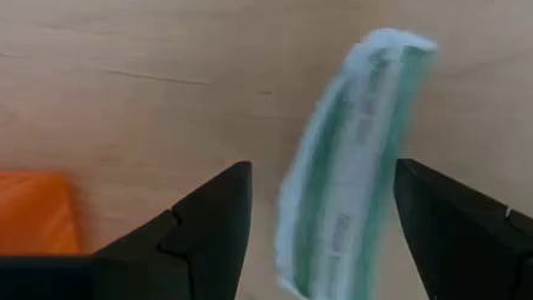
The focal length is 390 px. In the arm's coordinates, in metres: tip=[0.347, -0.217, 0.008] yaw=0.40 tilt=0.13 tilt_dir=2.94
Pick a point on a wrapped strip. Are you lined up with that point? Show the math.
Wrapped strip: pixel (349, 166)
Going straight down, the gripper lands at: (322, 163)
Gap right in the picture ≈ 0.008 m
Gap up in the picture ≈ 0.000 m
Picture right, in the arm's axes = (cos(yaw), sin(yaw)) = (cos(0.40), sin(0.40)) = (0.921, 0.389)
Picture up, in the arm's axes = (-sin(yaw), cos(yaw)) = (-0.389, 0.921)
Move = gap right × picture right + gap up × picture up = 0.008 × (0.921, 0.389) + 0.000 × (-0.389, 0.921) = (0.007, 0.003) m
Target = tip + move = (0.347, -0.217) + (0.007, 0.003) = (0.354, -0.214) m
Distance to move = √(0.007² + 0.003²) = 0.008 m
Lined up (within 0.02 m)? 0.008 < 0.02, so yes
